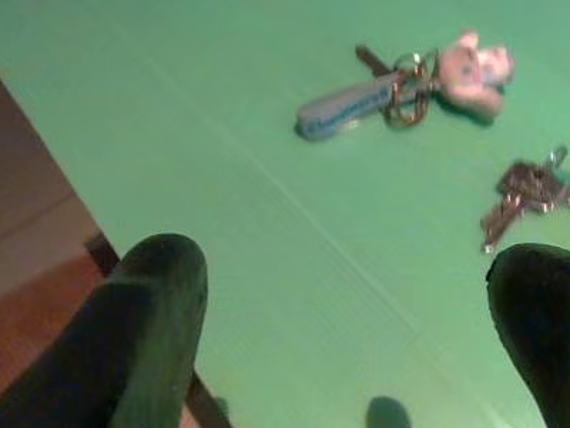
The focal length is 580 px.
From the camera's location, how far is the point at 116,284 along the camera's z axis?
3.20 inches

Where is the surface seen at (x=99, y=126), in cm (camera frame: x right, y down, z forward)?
(-10.7, -5.1, 34.1)

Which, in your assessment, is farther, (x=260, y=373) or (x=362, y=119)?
(x=362, y=119)

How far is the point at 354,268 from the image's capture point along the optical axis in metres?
0.268

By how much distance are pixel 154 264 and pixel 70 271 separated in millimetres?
877

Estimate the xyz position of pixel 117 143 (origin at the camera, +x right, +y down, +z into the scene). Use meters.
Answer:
(-0.094, -0.040, 0.331)

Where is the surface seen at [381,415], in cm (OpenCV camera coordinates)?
(3.9, 8.0, 22.8)

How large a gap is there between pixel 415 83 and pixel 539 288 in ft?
0.791

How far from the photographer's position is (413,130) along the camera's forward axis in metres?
0.308

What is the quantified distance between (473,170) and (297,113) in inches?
4.08

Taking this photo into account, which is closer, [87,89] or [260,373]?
[260,373]

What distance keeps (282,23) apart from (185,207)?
15.2cm

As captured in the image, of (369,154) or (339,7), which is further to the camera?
(339,7)

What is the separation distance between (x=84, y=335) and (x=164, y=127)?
0.277 m

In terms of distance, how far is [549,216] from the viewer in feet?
0.868

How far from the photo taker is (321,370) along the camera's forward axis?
0.797 ft

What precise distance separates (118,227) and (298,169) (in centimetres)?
9.6

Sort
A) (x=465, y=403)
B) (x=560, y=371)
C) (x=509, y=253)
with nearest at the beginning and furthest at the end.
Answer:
(x=560, y=371) < (x=509, y=253) < (x=465, y=403)

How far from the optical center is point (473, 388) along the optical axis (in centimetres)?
23.0

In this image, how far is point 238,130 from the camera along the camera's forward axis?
1.072ft

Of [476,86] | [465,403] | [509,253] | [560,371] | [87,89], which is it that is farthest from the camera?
[87,89]

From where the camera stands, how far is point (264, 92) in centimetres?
34.2

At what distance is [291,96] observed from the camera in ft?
1.107
